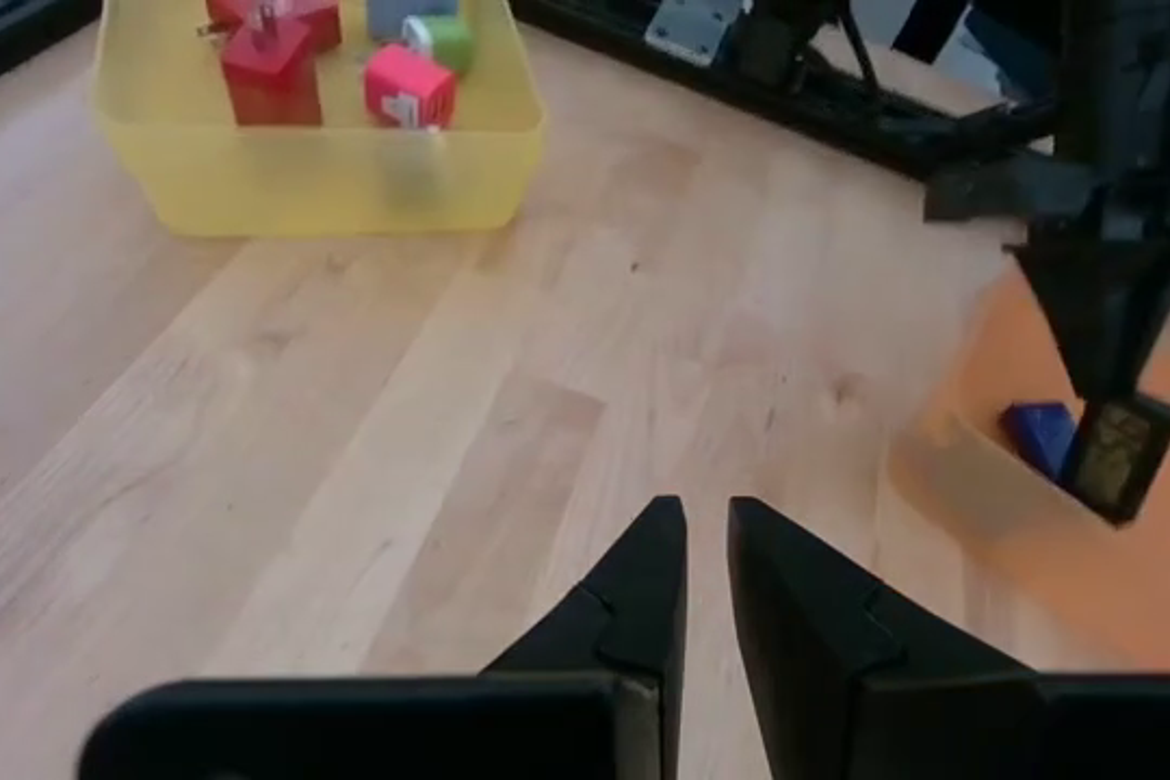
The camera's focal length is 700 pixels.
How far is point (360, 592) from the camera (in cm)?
26.1
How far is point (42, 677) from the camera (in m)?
0.22
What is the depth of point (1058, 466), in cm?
34.7
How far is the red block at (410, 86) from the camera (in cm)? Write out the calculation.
Physical span ≈ 4.8 cm
Opposite edges: (364, 82), (454, 91)
Span in the image = √((454 - 364)² + (91 - 82)²) = 90 px
Distance = focal length · physical span / span in the image = 700 · 4.8 / 90 = 37.3 cm
